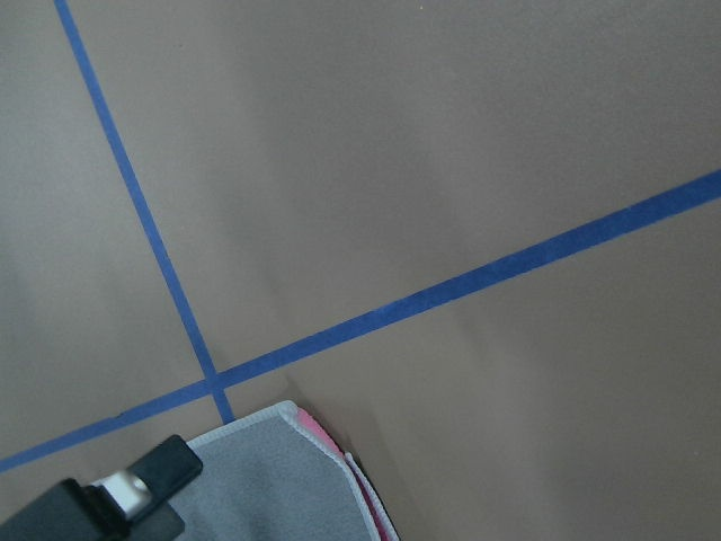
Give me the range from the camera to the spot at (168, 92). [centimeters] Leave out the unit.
30.8
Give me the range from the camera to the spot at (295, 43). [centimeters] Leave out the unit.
27.0
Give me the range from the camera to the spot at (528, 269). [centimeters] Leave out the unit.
23.4
